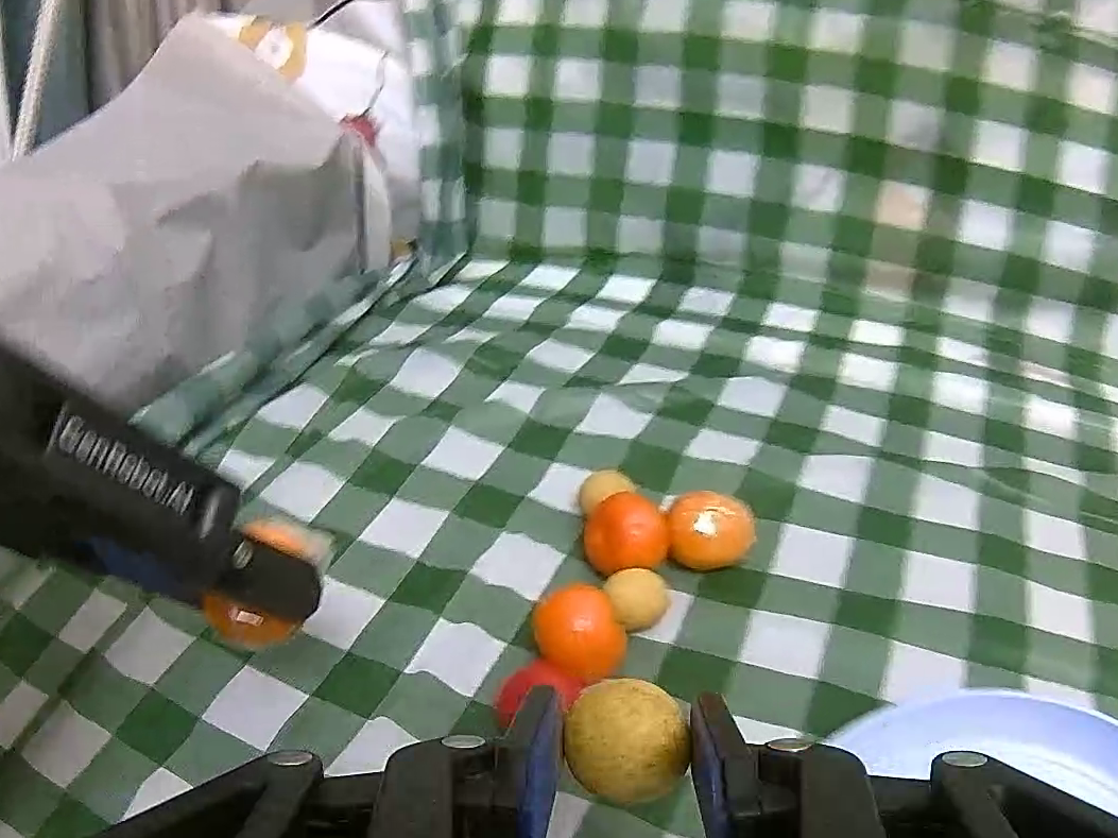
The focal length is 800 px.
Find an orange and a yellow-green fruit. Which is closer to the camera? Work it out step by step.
Orange: pixel (579, 632), depth ≈ 28.8 cm
Yellow-green fruit: pixel (625, 732), depth ≈ 12.7 cm
Compare the depths: 12.7 < 28.8
Closer to the camera: yellow-green fruit
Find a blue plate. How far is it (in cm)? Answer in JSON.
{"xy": [1091, 756], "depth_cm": 25.4}
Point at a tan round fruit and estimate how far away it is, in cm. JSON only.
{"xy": [637, 594], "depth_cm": 32.2}
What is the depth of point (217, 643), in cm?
29.5
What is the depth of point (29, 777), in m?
0.229
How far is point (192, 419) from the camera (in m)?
0.390
